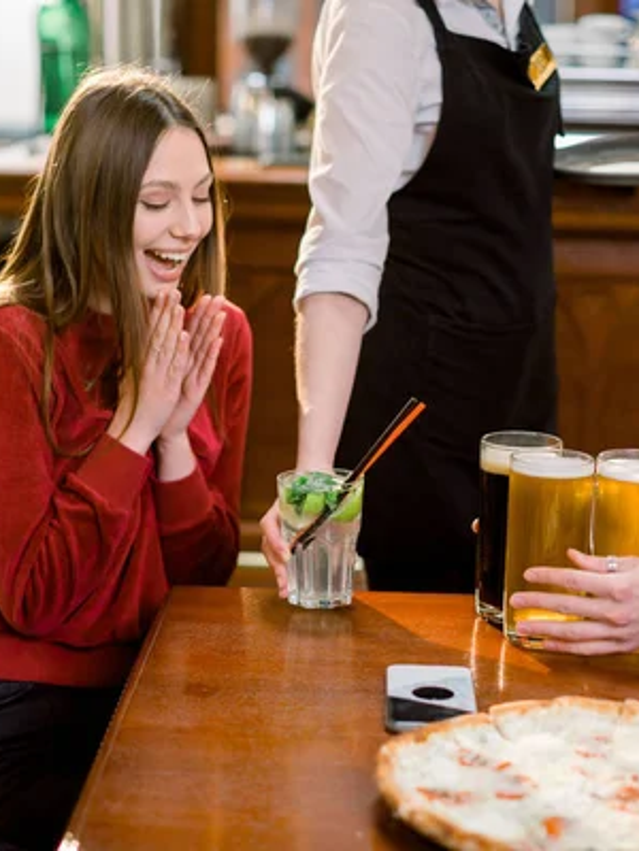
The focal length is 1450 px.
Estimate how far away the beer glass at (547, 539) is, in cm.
149.0
